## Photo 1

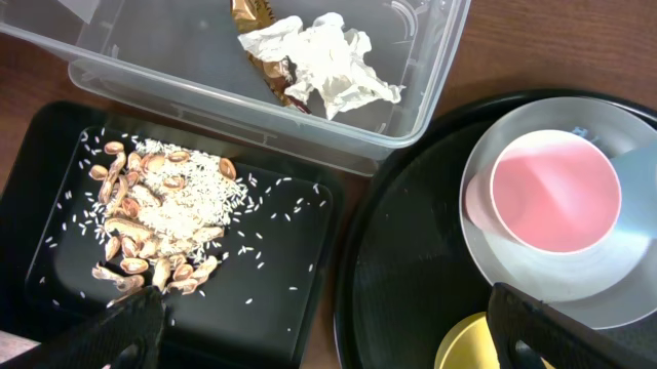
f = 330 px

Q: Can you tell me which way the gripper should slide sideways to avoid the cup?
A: left
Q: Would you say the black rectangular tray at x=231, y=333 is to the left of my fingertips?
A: yes
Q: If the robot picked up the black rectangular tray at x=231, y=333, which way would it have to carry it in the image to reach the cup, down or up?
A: up
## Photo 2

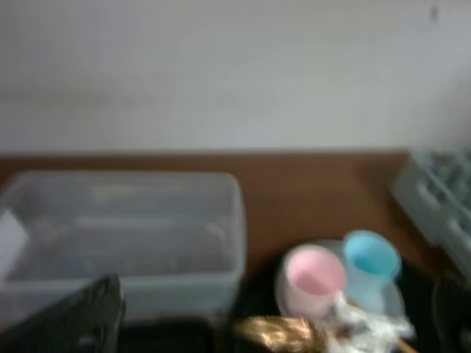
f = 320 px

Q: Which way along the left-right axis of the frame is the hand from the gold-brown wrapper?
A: left
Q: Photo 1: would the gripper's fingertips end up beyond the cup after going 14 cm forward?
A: no
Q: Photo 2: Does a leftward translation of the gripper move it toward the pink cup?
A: no
